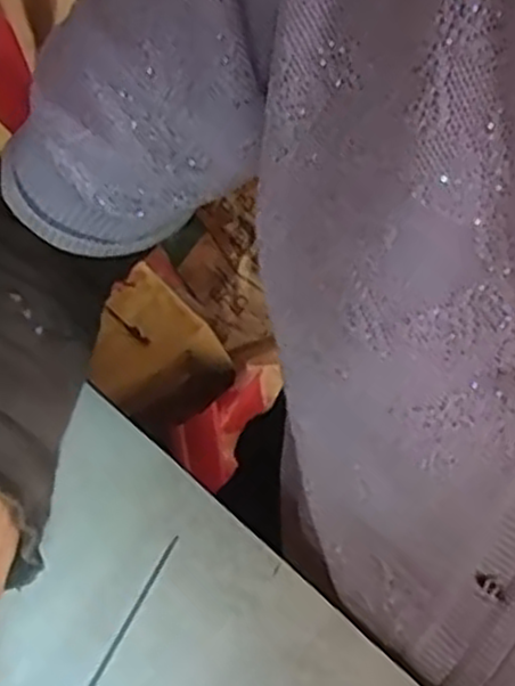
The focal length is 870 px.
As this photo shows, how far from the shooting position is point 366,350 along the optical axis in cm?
24.4

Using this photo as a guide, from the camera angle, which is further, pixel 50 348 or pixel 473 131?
pixel 50 348

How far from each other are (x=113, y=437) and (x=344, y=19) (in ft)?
0.638

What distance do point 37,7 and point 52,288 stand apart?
4.404ft

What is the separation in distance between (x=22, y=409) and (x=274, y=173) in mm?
119

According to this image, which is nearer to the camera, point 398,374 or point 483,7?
point 483,7

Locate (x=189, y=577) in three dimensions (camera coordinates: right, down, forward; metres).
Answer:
(-0.025, 0.086, 0.322)

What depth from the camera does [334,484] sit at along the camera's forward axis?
29.5 cm

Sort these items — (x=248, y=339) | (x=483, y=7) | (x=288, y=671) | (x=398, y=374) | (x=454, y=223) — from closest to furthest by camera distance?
(x=483, y=7)
(x=454, y=223)
(x=398, y=374)
(x=288, y=671)
(x=248, y=339)

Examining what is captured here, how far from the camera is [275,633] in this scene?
0.311 meters

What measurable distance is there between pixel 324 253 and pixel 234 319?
25.63 inches

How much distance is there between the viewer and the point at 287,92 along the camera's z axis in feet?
0.771

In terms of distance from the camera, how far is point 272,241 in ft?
0.869

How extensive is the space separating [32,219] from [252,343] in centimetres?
60.7

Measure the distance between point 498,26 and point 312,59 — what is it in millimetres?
52

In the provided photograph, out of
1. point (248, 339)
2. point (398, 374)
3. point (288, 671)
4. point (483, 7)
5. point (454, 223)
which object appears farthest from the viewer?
point (248, 339)

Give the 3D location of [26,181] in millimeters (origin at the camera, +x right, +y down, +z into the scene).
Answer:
(-88, -61, 327)

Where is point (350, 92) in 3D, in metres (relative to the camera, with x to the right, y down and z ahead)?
(0.025, -0.067, 0.231)

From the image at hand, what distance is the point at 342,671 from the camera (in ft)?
0.999

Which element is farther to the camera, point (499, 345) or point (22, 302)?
point (22, 302)

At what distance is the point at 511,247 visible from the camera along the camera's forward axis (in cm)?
21.7

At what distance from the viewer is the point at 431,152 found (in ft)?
0.701

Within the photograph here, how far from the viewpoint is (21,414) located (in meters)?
0.296
